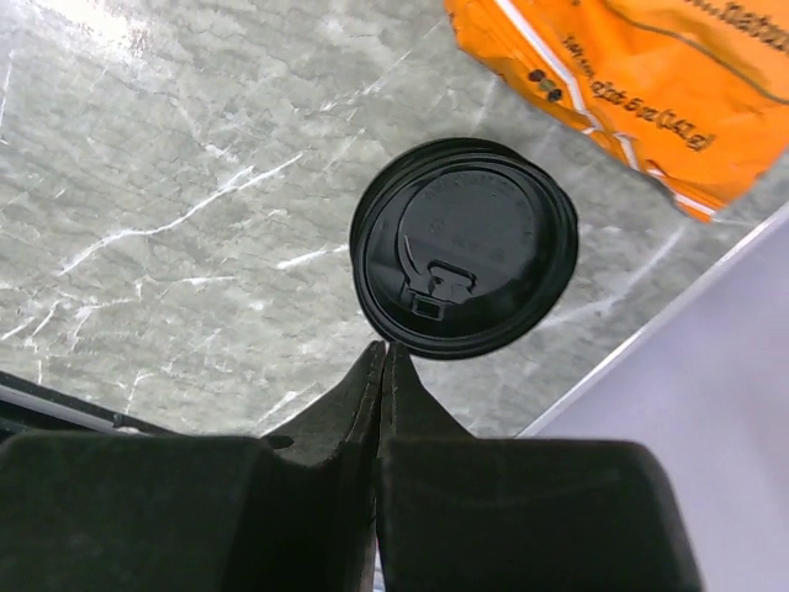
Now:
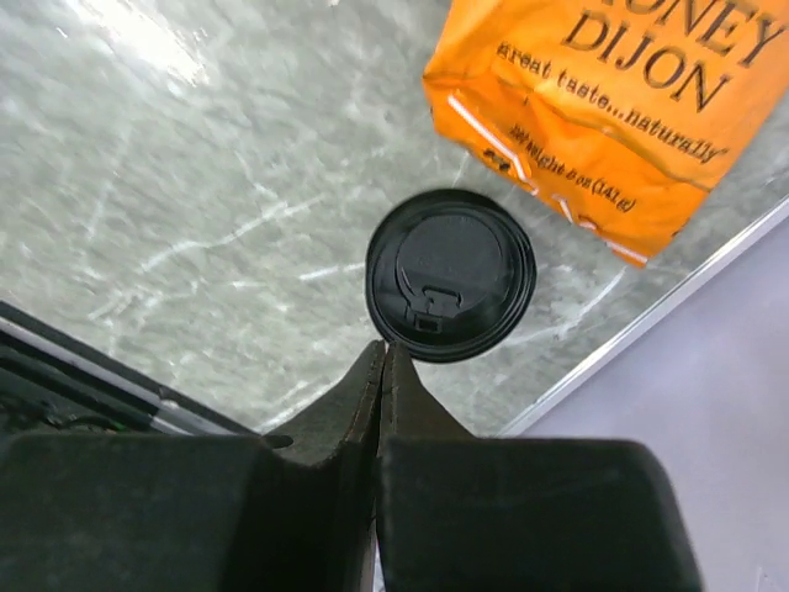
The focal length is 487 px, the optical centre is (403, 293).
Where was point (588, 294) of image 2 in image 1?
[639, 259]
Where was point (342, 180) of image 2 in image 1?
[324, 132]
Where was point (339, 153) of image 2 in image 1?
[318, 93]
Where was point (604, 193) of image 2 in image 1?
[673, 126]
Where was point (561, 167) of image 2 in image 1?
[620, 94]
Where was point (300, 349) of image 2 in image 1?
[284, 355]
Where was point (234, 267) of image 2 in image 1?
[189, 258]
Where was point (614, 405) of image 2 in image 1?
[662, 386]
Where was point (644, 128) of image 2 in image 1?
[744, 27]
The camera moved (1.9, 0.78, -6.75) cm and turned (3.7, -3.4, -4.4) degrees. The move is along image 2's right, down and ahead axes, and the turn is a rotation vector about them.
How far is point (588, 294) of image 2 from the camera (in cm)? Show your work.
In image 1: (639, 259)
Lens distortion: small
Without the rotation = (639, 259) rotated by (-3.7, 3.4, 4.4) degrees = (676, 310)
Parallax in x = 676 - 588 = 88 px
Pixels from centre = 676 - 403 = 273 px
Depth = (focal length × move right - pixels from centre × move ahead) / parallax = (487 × 1.9 - 273 × (-6.75)) / 88 = (925.3 - (-1842.75)) / 88 = 2768.05 / 88 = 31.5 cm
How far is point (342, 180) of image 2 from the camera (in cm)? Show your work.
In image 1: (324, 132)
Lens distortion: small
Without the rotation = (324, 132) rotated by (-3.7, 3.4, 4.4) degrees = (366, 163)
Parallax in x = 366 - 342 = 24 px
Pixels from centre = 366 - 403 = -37 px
Depth = (focal length × move right - pixels from centre × move ahead) / parallax = (487 × 1.9 - (-37) × (-6.75)) / 24 = (925.3 - 249.75) / 24 = 675.55 / 24 = 28.1 cm
